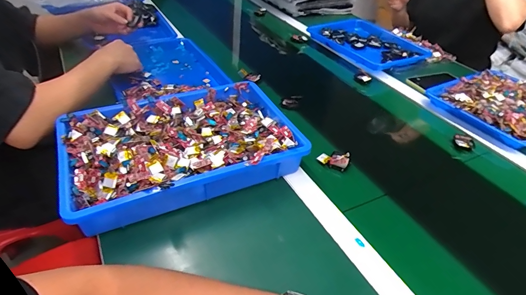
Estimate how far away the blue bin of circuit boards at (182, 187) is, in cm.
57.0
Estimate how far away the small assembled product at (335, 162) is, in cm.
61.5
